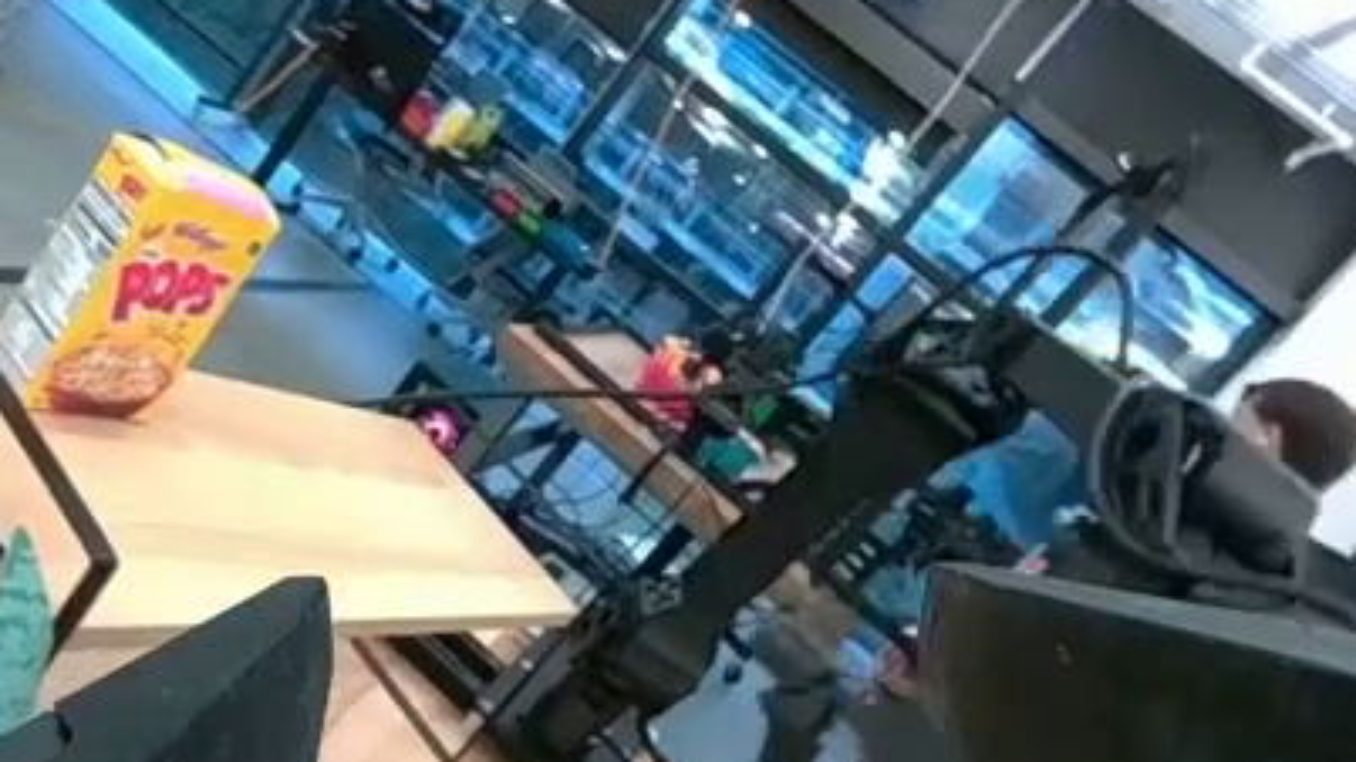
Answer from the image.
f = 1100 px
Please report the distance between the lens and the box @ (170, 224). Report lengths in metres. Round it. 0.46 m
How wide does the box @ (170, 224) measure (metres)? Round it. 0.08 m
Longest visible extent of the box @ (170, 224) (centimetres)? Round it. 13 cm
